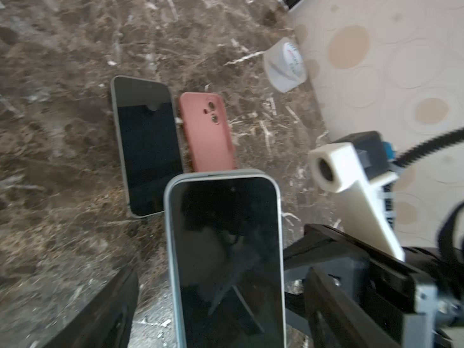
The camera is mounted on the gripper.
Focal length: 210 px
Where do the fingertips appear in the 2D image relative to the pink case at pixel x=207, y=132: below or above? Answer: below
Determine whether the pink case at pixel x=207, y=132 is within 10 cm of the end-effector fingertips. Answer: no
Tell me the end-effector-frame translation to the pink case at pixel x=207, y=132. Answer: left by 1.9 cm, down by 2.1 cm, forward by 22.9 cm
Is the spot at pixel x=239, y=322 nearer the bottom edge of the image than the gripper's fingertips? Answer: yes
